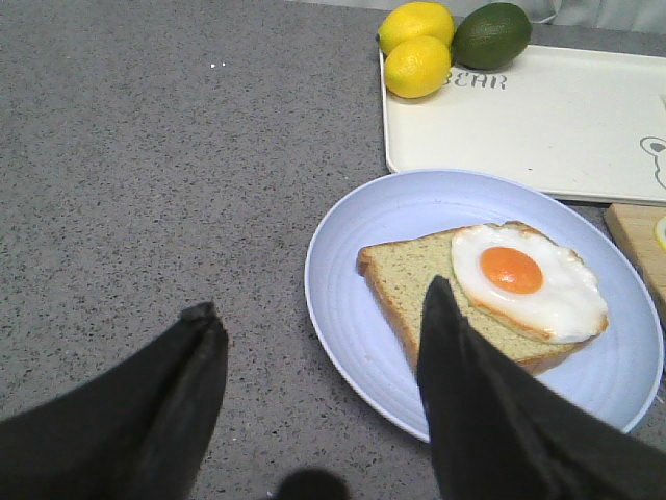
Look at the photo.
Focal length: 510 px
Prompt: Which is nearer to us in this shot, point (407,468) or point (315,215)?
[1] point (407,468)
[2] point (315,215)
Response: [1]

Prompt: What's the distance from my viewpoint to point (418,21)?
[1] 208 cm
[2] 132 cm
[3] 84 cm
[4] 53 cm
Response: [4]

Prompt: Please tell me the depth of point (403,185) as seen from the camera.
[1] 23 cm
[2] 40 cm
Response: [2]

